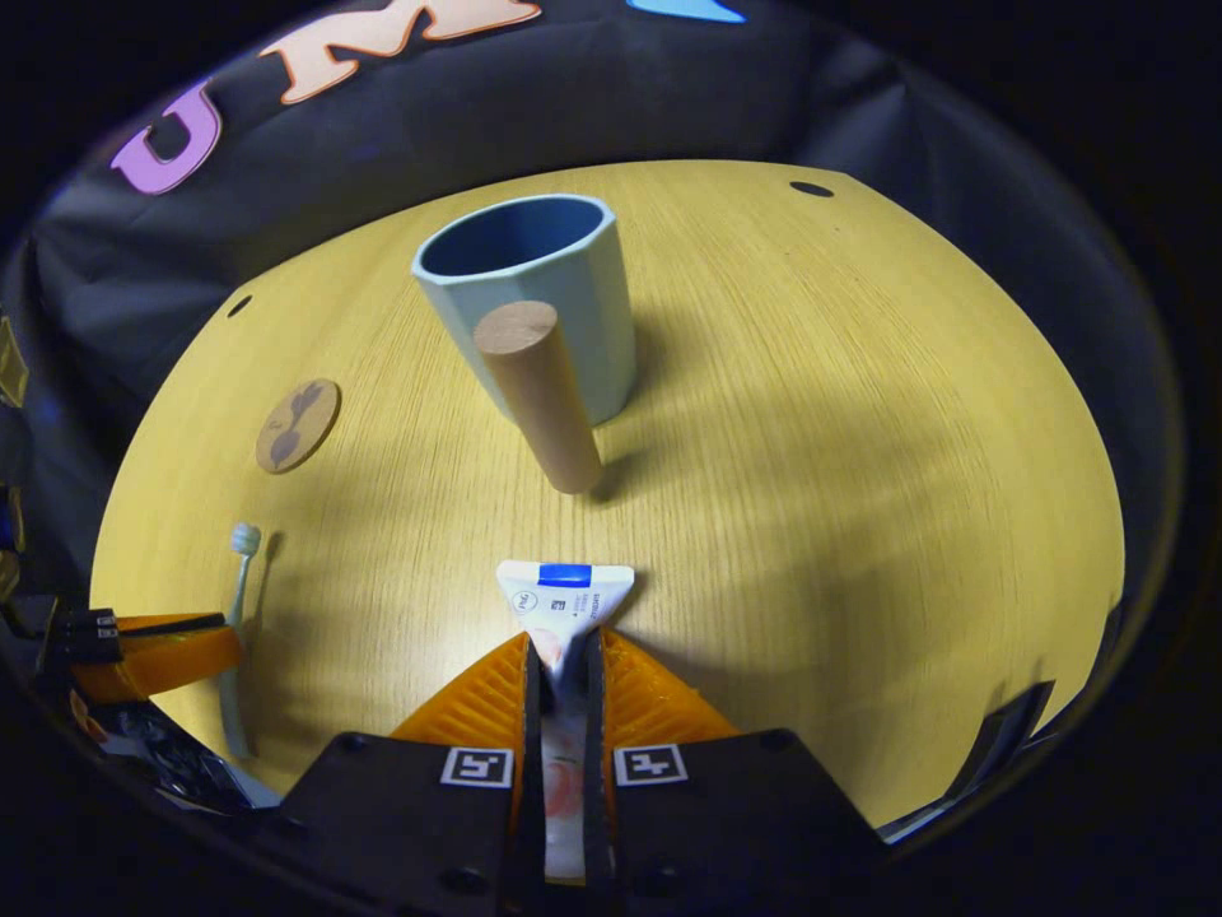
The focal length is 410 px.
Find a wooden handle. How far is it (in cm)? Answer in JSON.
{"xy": [517, 333], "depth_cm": 8.8}
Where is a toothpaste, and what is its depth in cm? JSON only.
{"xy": [568, 596], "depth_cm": 13.8}
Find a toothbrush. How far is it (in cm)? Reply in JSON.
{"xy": [245, 536], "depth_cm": 17.1}
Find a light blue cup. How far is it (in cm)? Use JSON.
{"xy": [533, 250], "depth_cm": 15.7}
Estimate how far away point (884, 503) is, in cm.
13.5
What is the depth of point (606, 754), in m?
0.068
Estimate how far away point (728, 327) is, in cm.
20.1
